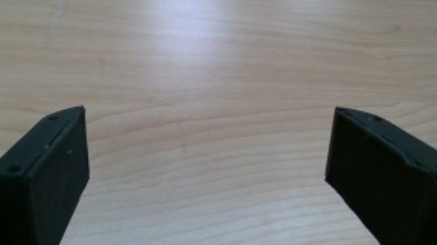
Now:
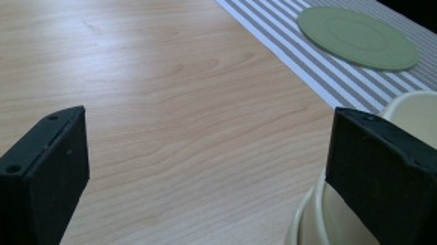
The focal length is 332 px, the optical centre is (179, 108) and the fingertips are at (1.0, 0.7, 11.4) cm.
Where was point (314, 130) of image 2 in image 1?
out of view
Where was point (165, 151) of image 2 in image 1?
[404, 107]
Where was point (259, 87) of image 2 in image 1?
out of view
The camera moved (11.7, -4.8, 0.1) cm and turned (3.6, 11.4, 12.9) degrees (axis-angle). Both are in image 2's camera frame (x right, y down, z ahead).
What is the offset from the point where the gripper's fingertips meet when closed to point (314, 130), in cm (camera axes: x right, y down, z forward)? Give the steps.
Same point in image 1: out of view, so can't triangulate
Estimated depth ≈ 29.9 cm
Right of the camera = (x − centre x) × depth / focal length = (314 − 179) × 29.9 / 332 = 12.2 cm
Down from the camera = (y − centre y) × depth / focal length = (130 − 108) × 29.9 / 332 = 2.0 cm
Offset = (right, down, depth) − fingertips = (12.2, 2.0, 29.9) − (1.0, 0.7, 11.4) = (11.2, 1.3, 18.5) cm
If I closed now, would that point be between the fingertips? no
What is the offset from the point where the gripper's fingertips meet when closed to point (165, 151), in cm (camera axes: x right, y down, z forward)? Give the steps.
Same point in image 1: (404, 107)
Lens distortion: small
With the camera's turn undone = (404, 107) rotated by (-3.6, -11.4, -12.9) degrees = (315, 89)
Parallax in x = 315 − 165 = 150 px
Pixels from centre = 315 − 179 = 136 px
Depth = (focal length × move right − pixels from centre × move ahead) / parallax = (332 × 11.7 − 136 × 0.1) / 150 = (3884.4 − 13.6) / 150 = 3870.8 / 150 = 25.8 cm
Right of the camera = (x − centre x) × depth / focal length = (165 − 179) × 25.8 / 332 = -1.1 cm
Down from the camera = (y − centre y) × depth / focal length = (151 − 108) × 25.8 / 332 = 3.3 cm
Offset = (right, down, depth) − fingertips = (-1.1, 3.3, 25.8) − (1.0, 0.7, 11.4) = (-2.1, 2.6, 14.4) cm
If I closed now, would that point be between the fingertips? no
